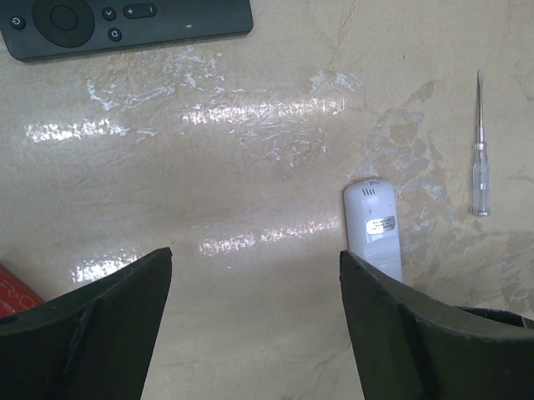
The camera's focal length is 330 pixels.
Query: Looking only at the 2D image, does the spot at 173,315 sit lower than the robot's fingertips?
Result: yes
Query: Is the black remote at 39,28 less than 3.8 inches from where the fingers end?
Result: no
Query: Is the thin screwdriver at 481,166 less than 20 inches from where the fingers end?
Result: yes
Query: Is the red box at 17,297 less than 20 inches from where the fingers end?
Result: yes
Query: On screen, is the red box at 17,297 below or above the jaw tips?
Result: below
